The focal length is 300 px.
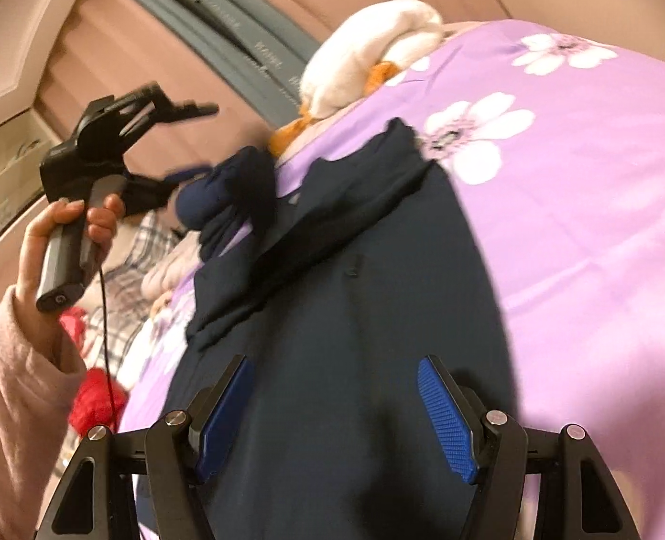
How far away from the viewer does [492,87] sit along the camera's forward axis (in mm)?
348

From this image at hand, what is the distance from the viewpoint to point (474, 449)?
60mm

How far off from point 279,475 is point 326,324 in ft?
0.42

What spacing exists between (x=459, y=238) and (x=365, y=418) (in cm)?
14.3

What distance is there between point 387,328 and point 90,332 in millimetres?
1238

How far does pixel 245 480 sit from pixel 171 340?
58.7cm

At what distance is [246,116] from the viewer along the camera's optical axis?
1296mm

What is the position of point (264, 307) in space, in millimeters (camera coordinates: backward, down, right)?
(-369, 48, -87)

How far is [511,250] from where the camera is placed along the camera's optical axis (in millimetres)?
169

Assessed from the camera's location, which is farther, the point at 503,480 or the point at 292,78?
the point at 292,78

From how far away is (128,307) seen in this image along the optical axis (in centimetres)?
107.7

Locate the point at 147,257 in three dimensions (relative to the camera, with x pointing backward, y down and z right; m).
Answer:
(-1.278, -0.073, -0.935)

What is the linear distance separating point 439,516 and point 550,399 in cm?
7.3

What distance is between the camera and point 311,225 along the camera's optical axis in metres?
0.36

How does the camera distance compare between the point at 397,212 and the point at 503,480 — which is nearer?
the point at 503,480

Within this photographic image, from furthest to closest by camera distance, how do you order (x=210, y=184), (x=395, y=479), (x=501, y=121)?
(x=210, y=184)
(x=501, y=121)
(x=395, y=479)

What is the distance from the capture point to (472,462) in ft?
0.19

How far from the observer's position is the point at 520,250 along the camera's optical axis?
0.16 m

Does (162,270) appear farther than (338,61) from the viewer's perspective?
Yes

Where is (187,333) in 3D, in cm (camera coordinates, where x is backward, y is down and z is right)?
(-49.2, 11.6, -27.0)

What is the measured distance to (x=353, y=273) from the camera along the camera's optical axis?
262 mm

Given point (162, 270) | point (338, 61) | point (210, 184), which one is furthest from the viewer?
point (162, 270)

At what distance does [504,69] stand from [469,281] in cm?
46.2
